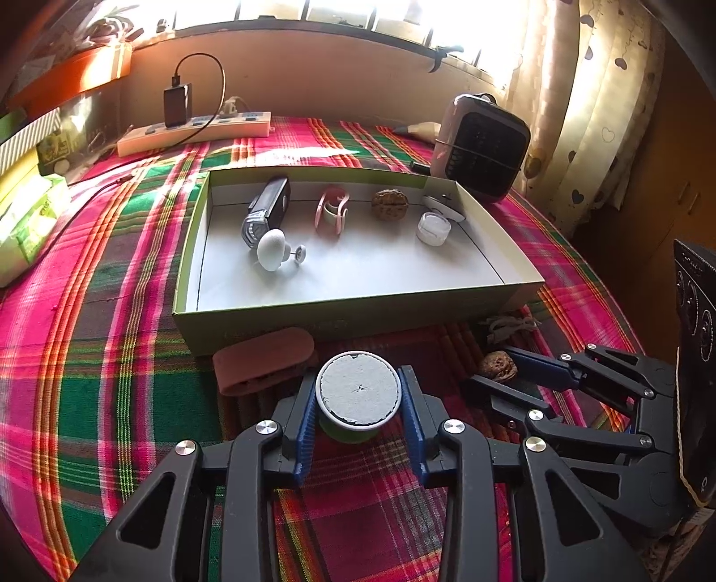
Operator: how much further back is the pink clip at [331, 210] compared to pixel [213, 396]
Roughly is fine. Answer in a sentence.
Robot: The pink clip at [331, 210] is 9 cm farther back.
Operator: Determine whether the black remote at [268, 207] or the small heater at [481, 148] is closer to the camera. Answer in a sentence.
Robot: The black remote sits closer.
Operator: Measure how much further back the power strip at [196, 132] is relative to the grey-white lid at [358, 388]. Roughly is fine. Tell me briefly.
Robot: About 18 cm.
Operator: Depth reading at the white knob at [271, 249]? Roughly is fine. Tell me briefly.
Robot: Roughly 15 cm from the viewpoint.
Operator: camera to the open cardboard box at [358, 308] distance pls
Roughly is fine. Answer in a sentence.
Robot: The open cardboard box at [358, 308] sits about 13 cm away.
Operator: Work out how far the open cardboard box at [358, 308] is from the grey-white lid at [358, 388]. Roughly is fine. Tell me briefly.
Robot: approx 4 cm
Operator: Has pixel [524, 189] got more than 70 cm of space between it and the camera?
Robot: nope
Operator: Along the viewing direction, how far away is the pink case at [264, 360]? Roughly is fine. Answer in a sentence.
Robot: The depth is 11 cm.
